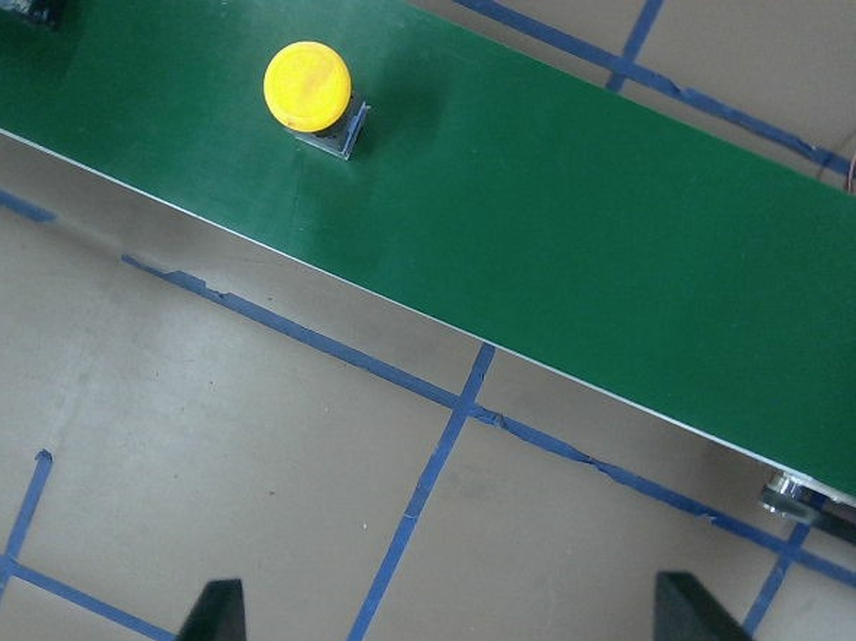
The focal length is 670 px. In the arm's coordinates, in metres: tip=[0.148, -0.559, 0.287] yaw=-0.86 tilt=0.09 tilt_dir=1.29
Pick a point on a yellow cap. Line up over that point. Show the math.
Yellow cap: at (307, 78)
Going straight down, the gripper lands at: (436, 417)
Gap right in the image ≈ -0.058 m
Gap up in the image ≈ 0.181 m
Image right, in the arm's axes = (cos(yaw), sin(yaw)) = (cos(-0.86), sin(-0.86)) = (0.652, -0.758)
Image up, in the arm's axes = (-sin(yaw), cos(yaw)) = (0.758, 0.652)
Move = gap right · image right + gap up · image up = -0.058 · (0.652, -0.758) + 0.181 · (0.758, 0.652) = (0.099, 0.162) m
Goal = tip + move = (0.148, -0.559) + (0.099, 0.162) = (0.247, -0.397) m
Distance to move = √(0.099² + 0.162²) = 0.190 m
Already lined up (within 0.02 m)? 0.190 ≥ 0.02, so no
